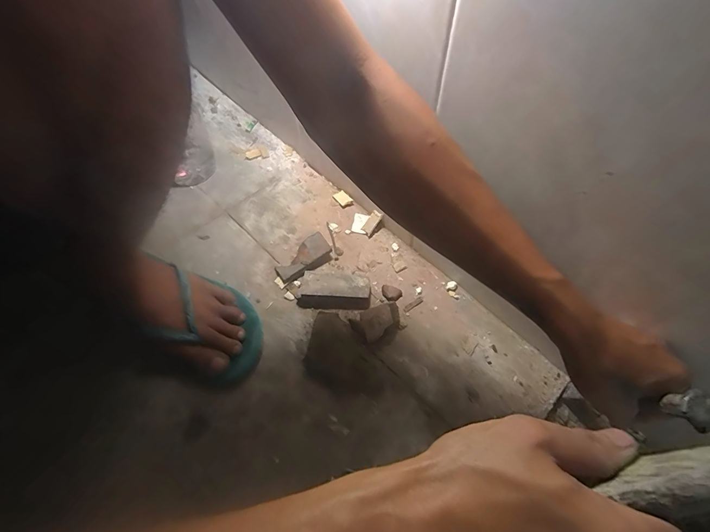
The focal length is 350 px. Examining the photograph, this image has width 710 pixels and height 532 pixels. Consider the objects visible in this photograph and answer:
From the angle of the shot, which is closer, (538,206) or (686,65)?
(686,65)

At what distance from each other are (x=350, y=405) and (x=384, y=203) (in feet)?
0.767

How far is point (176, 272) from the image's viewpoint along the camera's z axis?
43.5 centimetres

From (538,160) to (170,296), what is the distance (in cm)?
40.7

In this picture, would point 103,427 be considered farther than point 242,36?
Yes

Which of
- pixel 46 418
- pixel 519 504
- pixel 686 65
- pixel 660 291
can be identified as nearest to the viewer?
pixel 519 504

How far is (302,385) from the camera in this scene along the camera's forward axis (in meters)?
0.404

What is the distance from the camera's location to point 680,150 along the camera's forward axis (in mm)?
210

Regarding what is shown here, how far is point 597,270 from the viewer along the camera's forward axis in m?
0.290

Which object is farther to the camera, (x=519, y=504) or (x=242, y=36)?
(x=242, y=36)

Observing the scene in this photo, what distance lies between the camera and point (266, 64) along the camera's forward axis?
0.245 meters

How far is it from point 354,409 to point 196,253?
0.311 m

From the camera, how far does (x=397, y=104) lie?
235 mm

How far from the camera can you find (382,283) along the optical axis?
0.472 metres

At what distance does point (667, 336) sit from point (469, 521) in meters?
0.248

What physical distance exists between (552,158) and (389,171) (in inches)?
5.05

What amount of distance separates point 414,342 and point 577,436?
26.4 cm

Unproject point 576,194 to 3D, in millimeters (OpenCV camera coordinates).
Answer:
(172, -56, 269)

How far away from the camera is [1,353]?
379 mm

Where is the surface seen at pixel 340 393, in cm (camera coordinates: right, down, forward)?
(-1.6, 14.3, 38.9)

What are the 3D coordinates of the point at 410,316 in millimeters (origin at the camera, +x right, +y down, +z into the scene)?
(71, 65, 447)

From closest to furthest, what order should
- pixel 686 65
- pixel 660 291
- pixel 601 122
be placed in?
pixel 686 65, pixel 601 122, pixel 660 291

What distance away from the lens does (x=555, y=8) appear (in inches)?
8.37
